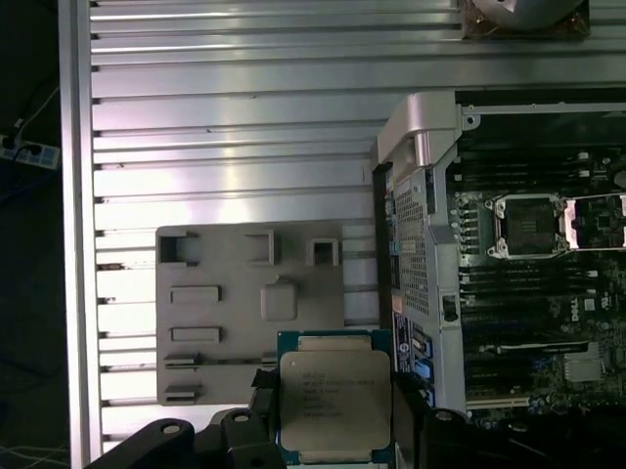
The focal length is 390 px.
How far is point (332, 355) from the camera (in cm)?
14.5
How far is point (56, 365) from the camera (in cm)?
125.1
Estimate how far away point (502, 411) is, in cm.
43.6
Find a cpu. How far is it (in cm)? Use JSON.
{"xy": [335, 401], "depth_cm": 14.3}
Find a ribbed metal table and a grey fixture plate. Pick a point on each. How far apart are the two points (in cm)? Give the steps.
Ribbed metal table: pixel (224, 107), depth ≈ 46.5 cm
Grey fixture plate: pixel (214, 323), depth ≈ 44.8 cm
Difference in the image plane ≈ 25.7 cm
Depth difference = 46.5 − 44.8 = 1.7 cm
Straight-line distance = √(difference in the image plane² + depth difference²) = √(25.7² + 1.7²) = 25.8 cm
